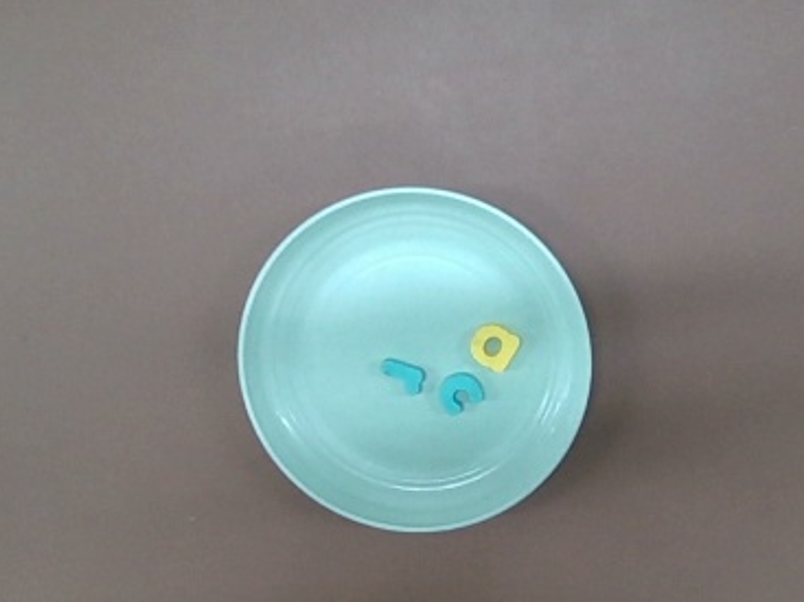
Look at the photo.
Operator: Give me the width of the green plate, please. I need it in metres. Tell me briefly.
Robot: To fit around the green plate, the fingers should spread 0.196 metres.
